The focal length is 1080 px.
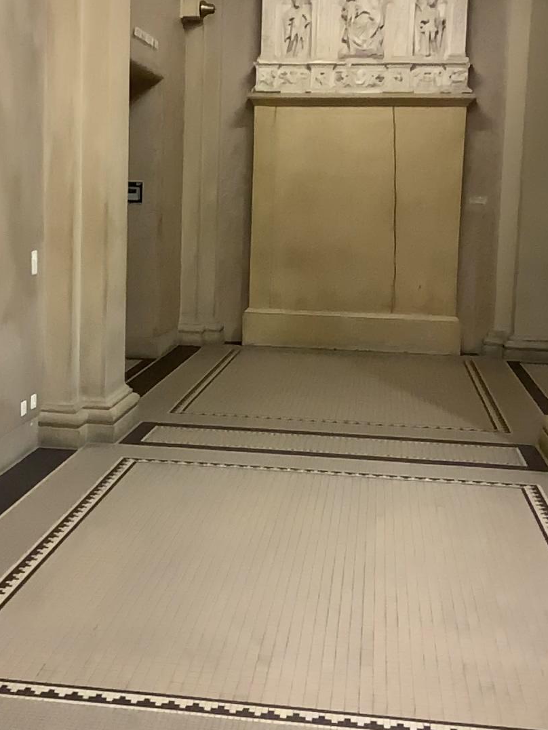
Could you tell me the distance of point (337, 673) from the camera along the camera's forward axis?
3.74 metres

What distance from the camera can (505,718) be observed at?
346cm

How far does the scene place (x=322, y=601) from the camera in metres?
4.34

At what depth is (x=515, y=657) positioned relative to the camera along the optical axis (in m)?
3.90

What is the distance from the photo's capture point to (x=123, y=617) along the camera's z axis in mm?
4112
